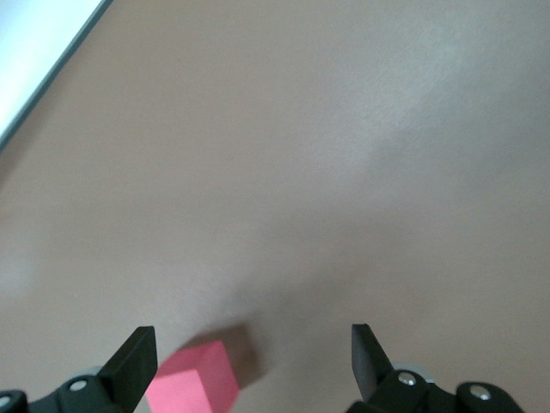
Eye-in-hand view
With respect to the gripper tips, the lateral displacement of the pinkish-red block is 2.4 inches to the left.
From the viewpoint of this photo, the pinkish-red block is 11.6 inches away.
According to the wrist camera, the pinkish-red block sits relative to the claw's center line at 4.4 inches down.
